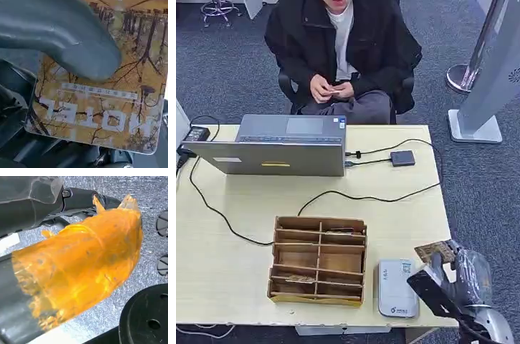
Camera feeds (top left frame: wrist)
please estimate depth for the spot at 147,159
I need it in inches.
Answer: Around 55.6 inches
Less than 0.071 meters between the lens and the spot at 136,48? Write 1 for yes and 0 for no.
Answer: 0
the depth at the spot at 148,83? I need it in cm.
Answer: Around 11.6 centimeters
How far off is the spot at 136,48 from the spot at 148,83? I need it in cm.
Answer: Around 1.5 centimeters
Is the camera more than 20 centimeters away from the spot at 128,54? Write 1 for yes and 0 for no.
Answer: 0
